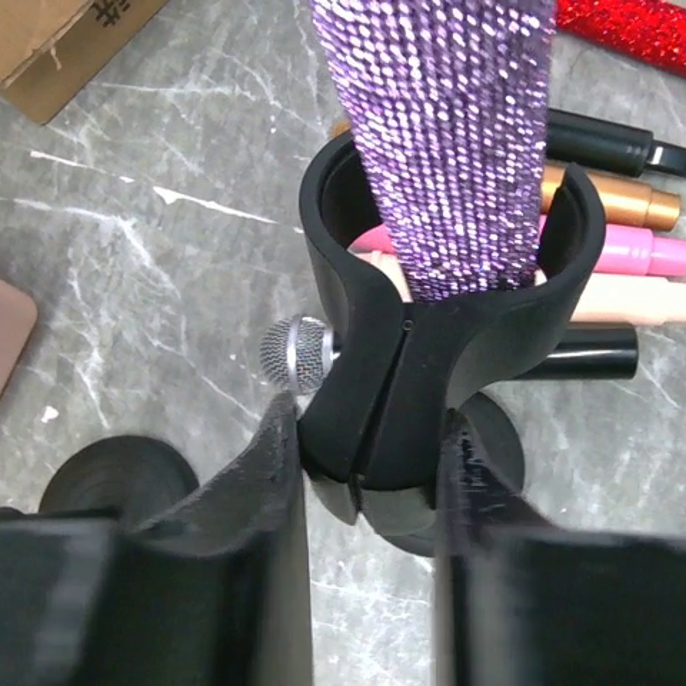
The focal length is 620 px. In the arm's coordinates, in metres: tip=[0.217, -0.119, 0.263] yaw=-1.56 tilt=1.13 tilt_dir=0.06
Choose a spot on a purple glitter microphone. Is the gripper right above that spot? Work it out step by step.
Purple glitter microphone: pixel (438, 60)
Where the gripper would land: (447, 467)
Error right in the picture ≈ 0.018 m
Error up in the picture ≈ 0.047 m
Picture right, in the arm's axes = (cos(yaw), sin(yaw)) = (cos(-1.56), sin(-1.56)) = (0.011, -1.000)
Picture up, in the arm's axes = (-sin(yaw), cos(yaw)) = (1.000, 0.011)
Move = error right · picture right + error up · picture up = 0.018 · (0.011, -1.000) + 0.047 · (1.000, 0.011) = (0.047, -0.017) m
Goal = tip + move = (0.217, -0.119) + (0.047, -0.017) = (0.264, -0.136) m
Distance to move = √(0.047² + (-0.017)²) = 0.050 m
Lined up (within 0.02 m)? 0.050 ≥ 0.02, so no
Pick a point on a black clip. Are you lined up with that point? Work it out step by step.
Black clip: pixel (429, 350)
Where the gripper would land: (447, 467)
Error right in the picture ≈ 0.012 m (measured in the arm's xy plane; from this camera angle, the point appears left of the landing spot)
Error up in the picture ≈ 0.012 m
Picture right, in the arm's axes = (cos(yaw), sin(yaw)) = (cos(-1.56), sin(-1.56)) = (0.011, -1.000)
Picture up, in the arm's axes = (-sin(yaw), cos(yaw)) = (1.000, 0.011)
Move = error right · picture right + error up · picture up = 0.012 · (0.011, -1.000) + 0.012 · (1.000, 0.011) = (0.012, -0.012) m
Goal = tip + move = (0.217, -0.119) + (0.012, -0.012) = (0.229, -0.131) m
Distance to move = √(0.012² + (-0.012)²) = 0.017 m
Lined up (within 0.02 m)? 0.017 < 0.02, so yes
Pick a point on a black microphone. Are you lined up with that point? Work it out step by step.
Black microphone: pixel (593, 353)
Where the gripper would land: (447, 467)
Error right in the picture ≈ 0.091 m
Error up in the picture ≈ 0.067 m
Picture right, in the arm's axes = (cos(yaw), sin(yaw)) = (cos(-1.56), sin(-1.56)) = (0.011, -1.000)
Picture up, in the arm's axes = (-sin(yaw), cos(yaw)) = (1.000, 0.011)
Move = error right · picture right + error up · picture up = 0.091 · (0.011, -1.000) + 0.067 · (1.000, 0.011) = (0.068, -0.090) m
Goal = tip + move = (0.217, -0.119) + (0.068, -0.090) = (0.285, -0.209) m
Distance to move = √(0.068² + (-0.090)²) = 0.113 m
Lined up (within 0.02 m)? 0.113 ≥ 0.02, so no
